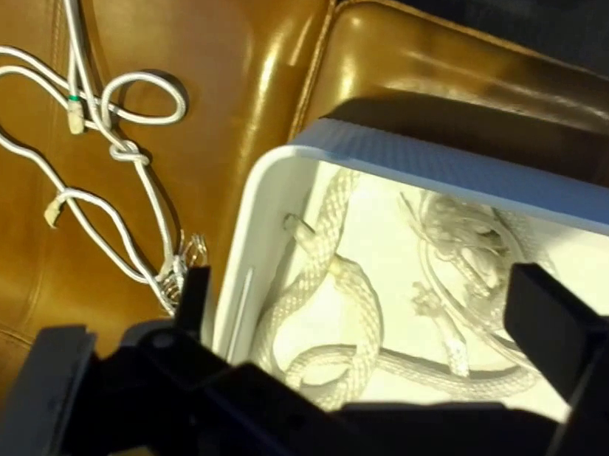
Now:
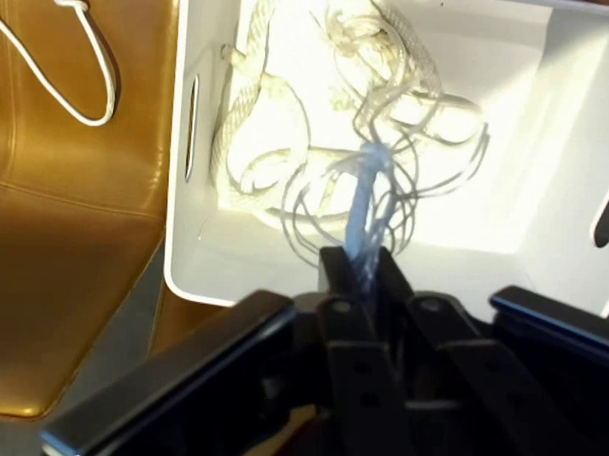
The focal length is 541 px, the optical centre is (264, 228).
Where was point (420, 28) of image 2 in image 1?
[543, 234]
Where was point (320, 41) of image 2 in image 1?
[409, 230]
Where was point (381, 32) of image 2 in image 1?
[491, 233]
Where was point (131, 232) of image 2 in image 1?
hidden
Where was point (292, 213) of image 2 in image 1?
hidden
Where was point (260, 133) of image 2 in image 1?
[323, 323]
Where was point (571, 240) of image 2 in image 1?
out of view
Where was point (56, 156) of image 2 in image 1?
[81, 311]
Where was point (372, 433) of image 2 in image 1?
on the gripper
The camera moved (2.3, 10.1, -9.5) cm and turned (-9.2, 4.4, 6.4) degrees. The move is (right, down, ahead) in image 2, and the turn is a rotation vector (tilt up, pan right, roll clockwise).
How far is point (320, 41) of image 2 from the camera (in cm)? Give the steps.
Match in image 1: (409, 230)
Lens distortion: small
With the camera's turn undone = (409, 230) rotated by (9.2, -4.4, -6.4) degrees = (362, 129)
Disparity in y = 129 - 41 = 88 px
Pixels from centre = 129 - 228 = -99 px
Depth = (focal length · move down - pixels from centre · move ahead) / disparity = (541 · 10.1 - (-99) · (-9.5)) / 88 = (5464.1 - 940.5) / 88 = 4523.6 / 88 = 51.4 cm
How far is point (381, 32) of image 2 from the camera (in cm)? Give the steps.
Match in image 1: (491, 233)
Lens distortion: small
With the camera's turn undone = (491, 233) rotated by (9.2, -4.4, -6.4) degrees = (441, 124)
Disparity in y = 124 - 32 = 92 px
Pixels from centre = 124 - 228 = -104 px
Depth = (focal length · move down - pixels from centre · move ahead) / disparity = (541 · 10.1 - (-104) · (-9.5)) / 92 = (5464.1 - 988) / 92 = 4476.1 / 92 = 48.7 cm
